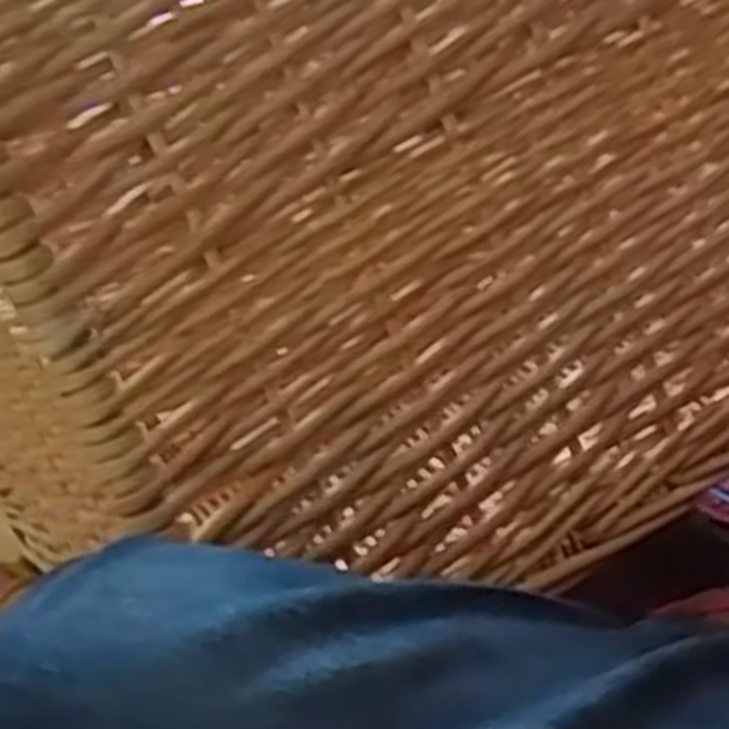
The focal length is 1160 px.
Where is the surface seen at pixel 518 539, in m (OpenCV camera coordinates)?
(0.067, 0.075, 0.498)

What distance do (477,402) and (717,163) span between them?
0.542 feet

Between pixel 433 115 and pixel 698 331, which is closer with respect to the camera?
pixel 433 115

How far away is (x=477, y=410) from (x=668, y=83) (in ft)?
0.566

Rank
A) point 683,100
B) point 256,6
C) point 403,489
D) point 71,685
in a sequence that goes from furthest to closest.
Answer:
point 683,100 → point 403,489 → point 256,6 → point 71,685

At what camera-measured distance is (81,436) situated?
0.407 metres

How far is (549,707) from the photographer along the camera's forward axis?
0.296 meters

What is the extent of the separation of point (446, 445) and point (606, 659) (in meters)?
0.163

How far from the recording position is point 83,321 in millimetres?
403

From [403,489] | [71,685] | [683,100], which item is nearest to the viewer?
[71,685]

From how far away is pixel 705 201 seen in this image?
1.752 ft

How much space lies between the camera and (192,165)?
424 mm

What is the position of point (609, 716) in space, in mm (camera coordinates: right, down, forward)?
(64, 91, 298)

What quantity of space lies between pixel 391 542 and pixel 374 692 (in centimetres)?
18.7

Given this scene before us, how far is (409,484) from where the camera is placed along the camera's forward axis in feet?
1.552

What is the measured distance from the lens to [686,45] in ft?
1.716

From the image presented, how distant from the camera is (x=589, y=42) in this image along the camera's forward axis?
49.7 cm

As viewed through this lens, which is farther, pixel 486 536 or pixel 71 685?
pixel 486 536

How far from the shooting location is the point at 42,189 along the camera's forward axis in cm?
39.7

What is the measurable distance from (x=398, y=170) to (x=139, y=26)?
114mm

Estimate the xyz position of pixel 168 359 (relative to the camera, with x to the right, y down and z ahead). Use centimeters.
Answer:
(-7.1, -0.2, 42.1)

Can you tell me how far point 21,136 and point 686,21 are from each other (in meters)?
0.299

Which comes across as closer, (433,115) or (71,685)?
(71,685)
